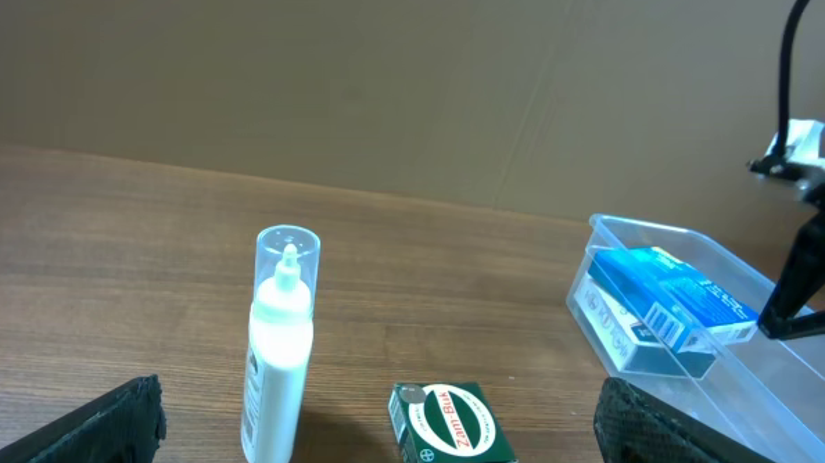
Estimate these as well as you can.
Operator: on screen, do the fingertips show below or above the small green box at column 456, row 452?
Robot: In the picture, the fingertips are above the small green box at column 456, row 452.
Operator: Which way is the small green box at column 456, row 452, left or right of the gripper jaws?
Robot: Right, judging by the image.
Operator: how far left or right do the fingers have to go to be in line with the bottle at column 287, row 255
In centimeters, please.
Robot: Maybe 4.0 cm left.
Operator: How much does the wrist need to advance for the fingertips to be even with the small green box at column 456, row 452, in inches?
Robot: Still 4.3 in.
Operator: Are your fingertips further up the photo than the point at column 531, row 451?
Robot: Yes.
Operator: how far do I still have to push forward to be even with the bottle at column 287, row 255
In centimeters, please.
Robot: Close to 10.0 cm.
